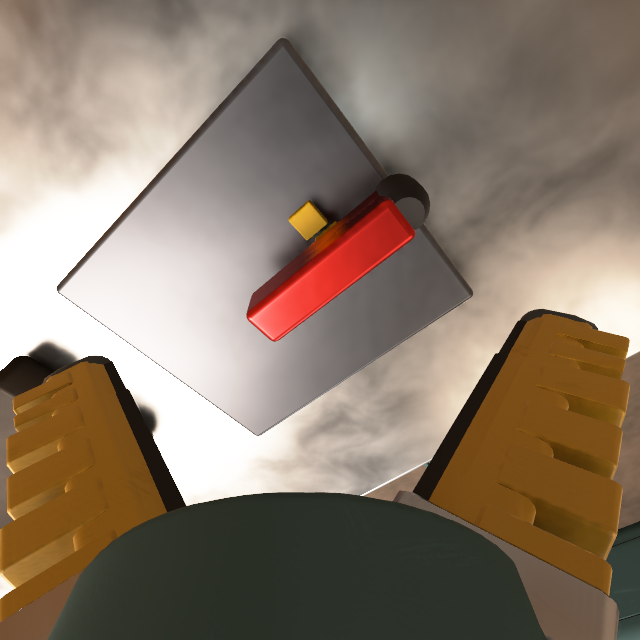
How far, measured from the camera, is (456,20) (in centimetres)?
18.5

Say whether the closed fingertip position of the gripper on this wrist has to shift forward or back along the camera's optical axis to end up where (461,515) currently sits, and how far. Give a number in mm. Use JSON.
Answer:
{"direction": "back", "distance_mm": 60}

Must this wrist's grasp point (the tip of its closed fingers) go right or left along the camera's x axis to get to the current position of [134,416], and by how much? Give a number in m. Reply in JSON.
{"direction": "left", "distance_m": 0.041}

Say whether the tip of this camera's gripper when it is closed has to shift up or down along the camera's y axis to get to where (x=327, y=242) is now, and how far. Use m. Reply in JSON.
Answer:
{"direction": "up", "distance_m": 0.055}

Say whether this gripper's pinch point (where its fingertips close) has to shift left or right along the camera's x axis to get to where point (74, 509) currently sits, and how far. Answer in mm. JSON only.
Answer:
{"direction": "left", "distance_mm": 40}

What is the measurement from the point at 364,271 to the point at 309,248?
3.4 cm

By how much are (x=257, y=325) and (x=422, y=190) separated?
0.344ft

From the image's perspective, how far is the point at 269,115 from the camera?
0.633 feet

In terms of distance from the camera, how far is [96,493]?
0.223 feet

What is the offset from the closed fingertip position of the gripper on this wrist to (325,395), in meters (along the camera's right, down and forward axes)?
(0.006, 0.043, 0.191)

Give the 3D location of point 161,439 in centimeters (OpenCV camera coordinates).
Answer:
(-13.6, 10.2, 33.2)

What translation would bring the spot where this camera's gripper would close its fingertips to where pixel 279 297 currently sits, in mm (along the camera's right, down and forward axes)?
(-19, -28, 79)

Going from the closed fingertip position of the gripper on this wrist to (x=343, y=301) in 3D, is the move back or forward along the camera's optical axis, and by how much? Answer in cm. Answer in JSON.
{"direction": "forward", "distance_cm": 13.2}

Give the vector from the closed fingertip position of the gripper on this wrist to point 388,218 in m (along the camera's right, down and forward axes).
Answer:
(0.033, -0.063, 0.058)

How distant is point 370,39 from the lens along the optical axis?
188 millimetres

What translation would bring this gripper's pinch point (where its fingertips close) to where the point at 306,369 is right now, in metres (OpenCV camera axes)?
(-0.008, 0.019, 0.161)

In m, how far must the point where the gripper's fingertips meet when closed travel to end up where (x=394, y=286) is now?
0.141

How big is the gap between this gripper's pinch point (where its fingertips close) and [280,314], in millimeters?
88

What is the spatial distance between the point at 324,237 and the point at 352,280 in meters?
0.027

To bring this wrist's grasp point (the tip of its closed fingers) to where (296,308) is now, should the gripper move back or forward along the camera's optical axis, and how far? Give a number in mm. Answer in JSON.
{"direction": "forward", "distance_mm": 82}
